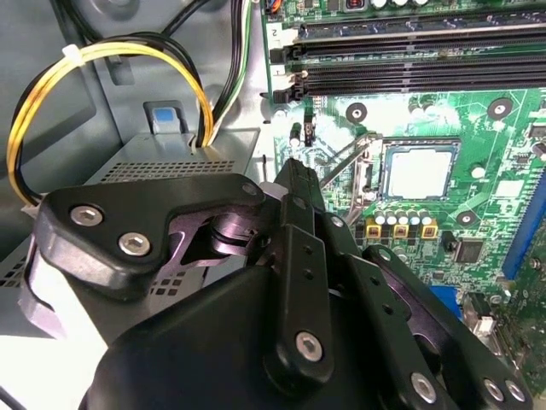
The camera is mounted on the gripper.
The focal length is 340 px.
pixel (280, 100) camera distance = 6.8 in
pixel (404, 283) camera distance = 4.2 in
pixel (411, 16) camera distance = 6.0 in
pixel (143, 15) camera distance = 7.3 in
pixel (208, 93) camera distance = 8.1 in
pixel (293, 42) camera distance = 6.1 in
